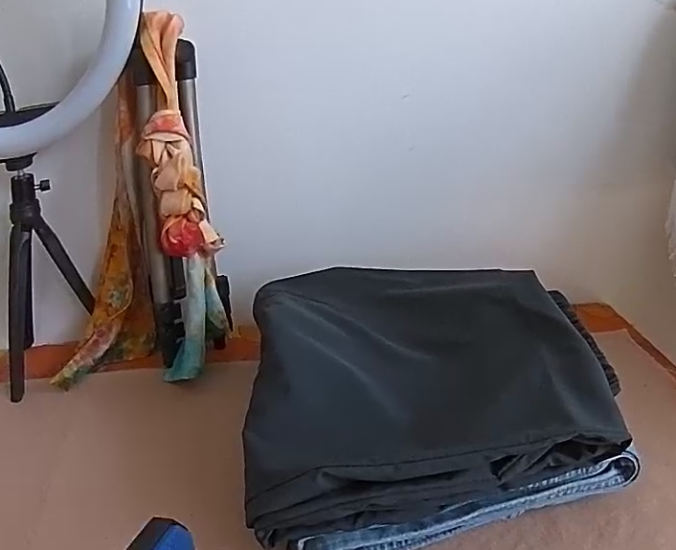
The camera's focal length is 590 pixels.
Please identify which of the surface at <473, 380> and the surface at <574, 429> is nearest the camera. Reply in plain English.
=> Closer: the surface at <574, 429>
Please identify which of the surface at <395, 425> and the surface at <245, 305> is nearest the camera. Reply in plain English.
=> Closer: the surface at <395, 425>
In this picture, how far from the camera is the surface at <454, 538>? Use millimeters. Reply in plain English.
=> Roughly 344 millimetres from the viewpoint.
Roughly how far is the surface at <473, 380> from the surface at <574, 429> in the actual scene? Use millimeters. Reply in plain English.
=> I get 88 millimetres.
Estimate how far from the lens the surface at <489, 396> is. Use millimeters. Reply in plain English.
=> 360 millimetres, roughly.
Work out how far the surface at <302, 392> is from the camera's viewpoint. Use millimeters. Reply in plain English.
=> The surface at <302, 392> sits about 368 millimetres away.
